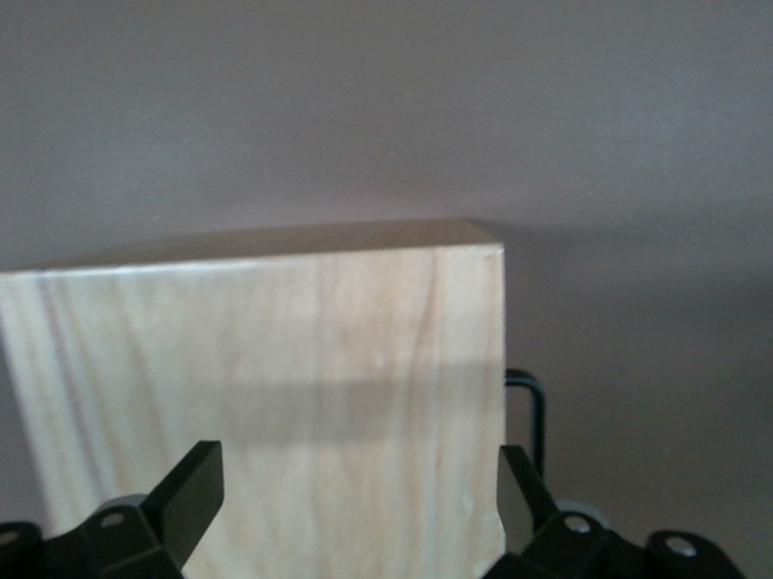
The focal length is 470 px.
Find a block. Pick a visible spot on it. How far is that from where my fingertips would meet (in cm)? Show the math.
Where the fingertips would meet: at (360, 471), depth ≈ 16.4 cm
Block: at (333, 350), depth ≈ 23.4 cm
Forward = object depth − fingertip depth = 23.4 − 16.4 = 7.0 cm
Right of the fingertips ≈ -1.8 cm
Down from the fingertips ≈ -3.4 cm
Straight-line distance = √(forward² + right² + down²) = √(7.0² + (-1.8)² + (-3.4)²) = 8.0 cm
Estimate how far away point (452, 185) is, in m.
0.42
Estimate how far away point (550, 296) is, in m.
0.44
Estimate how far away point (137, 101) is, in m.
0.41
